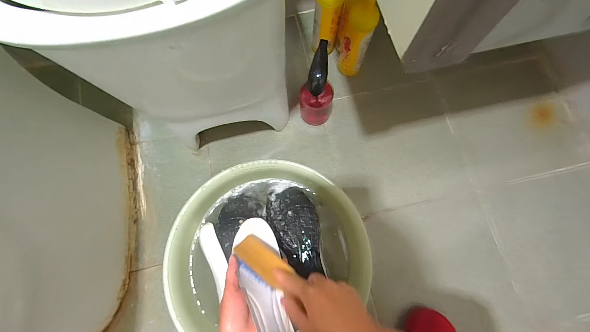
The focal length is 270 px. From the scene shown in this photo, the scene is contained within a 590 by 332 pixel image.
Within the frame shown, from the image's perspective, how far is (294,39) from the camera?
72.5 cm

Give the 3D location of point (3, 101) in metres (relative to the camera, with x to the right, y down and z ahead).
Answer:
(-0.375, -0.082, 0.343)

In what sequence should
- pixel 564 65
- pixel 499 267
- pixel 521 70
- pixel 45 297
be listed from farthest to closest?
pixel 521 70 → pixel 564 65 → pixel 499 267 → pixel 45 297

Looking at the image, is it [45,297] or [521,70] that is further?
[521,70]

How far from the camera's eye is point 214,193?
1.709 ft

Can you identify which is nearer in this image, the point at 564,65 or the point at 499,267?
the point at 499,267

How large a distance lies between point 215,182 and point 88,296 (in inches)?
12.09

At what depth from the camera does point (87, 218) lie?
49.5 cm

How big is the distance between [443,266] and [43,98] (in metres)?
0.835

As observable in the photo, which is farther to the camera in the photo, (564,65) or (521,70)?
(521,70)

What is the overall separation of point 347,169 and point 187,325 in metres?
0.456

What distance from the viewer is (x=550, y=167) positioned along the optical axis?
2.154 ft

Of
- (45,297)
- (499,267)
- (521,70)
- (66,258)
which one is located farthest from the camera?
(521,70)

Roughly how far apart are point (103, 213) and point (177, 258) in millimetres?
195

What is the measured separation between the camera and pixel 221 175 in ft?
1.675

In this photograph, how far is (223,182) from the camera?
0.516 meters

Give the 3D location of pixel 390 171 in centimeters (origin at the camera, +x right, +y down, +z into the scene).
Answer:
(23.3, 1.3, 65.1)

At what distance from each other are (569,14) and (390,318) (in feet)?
1.871

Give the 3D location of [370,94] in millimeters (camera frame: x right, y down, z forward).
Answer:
(199, -189, 706)

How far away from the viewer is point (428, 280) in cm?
59.5

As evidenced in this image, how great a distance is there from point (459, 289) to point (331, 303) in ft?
1.426

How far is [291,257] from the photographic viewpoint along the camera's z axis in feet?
1.670

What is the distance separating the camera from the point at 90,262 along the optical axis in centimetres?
49.4
